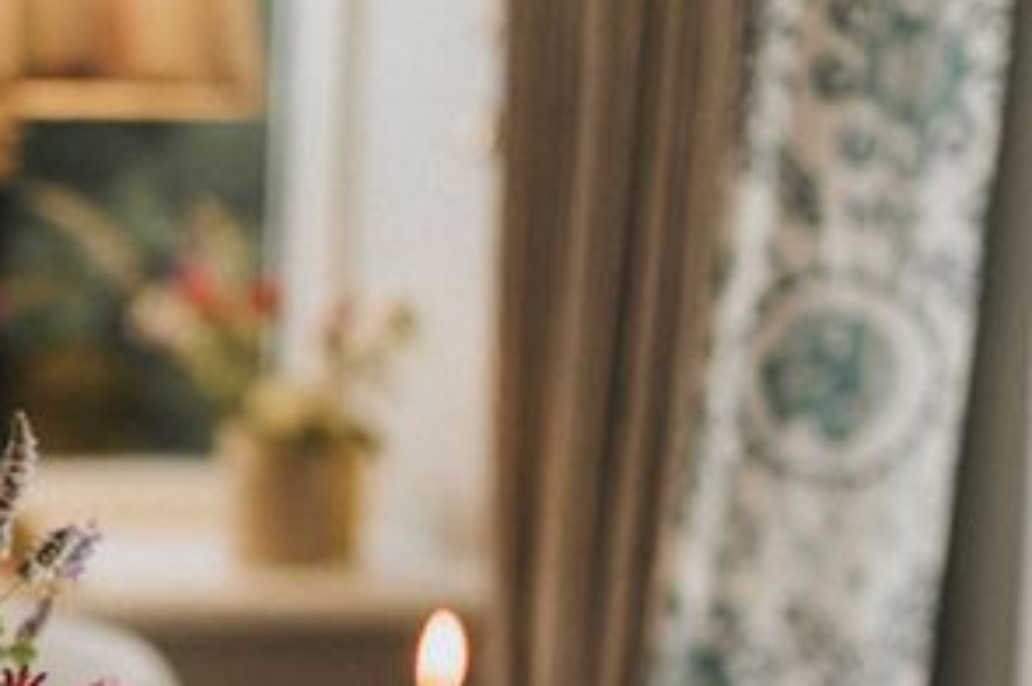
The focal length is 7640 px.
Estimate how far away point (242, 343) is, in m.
6.156
